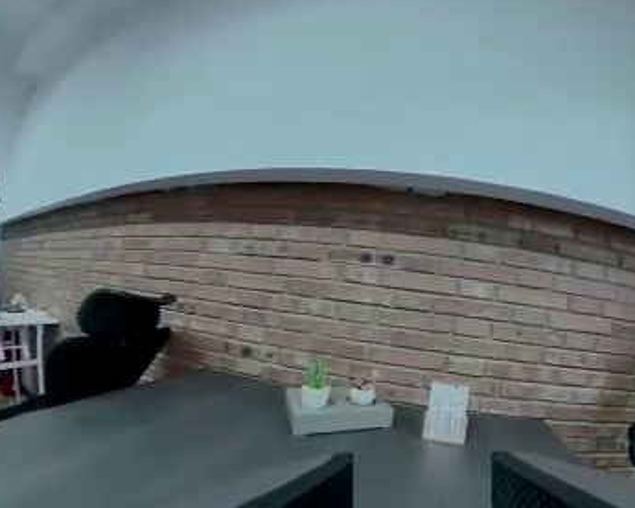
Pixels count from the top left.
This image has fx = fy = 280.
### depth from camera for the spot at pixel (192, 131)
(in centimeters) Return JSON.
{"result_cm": 108.5}

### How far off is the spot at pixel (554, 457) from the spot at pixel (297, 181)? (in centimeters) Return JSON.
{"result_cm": 105.6}

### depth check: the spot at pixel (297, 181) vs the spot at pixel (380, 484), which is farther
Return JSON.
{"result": "spot at pixel (297, 181)"}

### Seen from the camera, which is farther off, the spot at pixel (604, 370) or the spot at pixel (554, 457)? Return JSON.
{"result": "spot at pixel (604, 370)"}

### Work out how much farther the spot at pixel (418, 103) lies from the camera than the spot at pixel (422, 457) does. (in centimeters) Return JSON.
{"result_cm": 33.8}

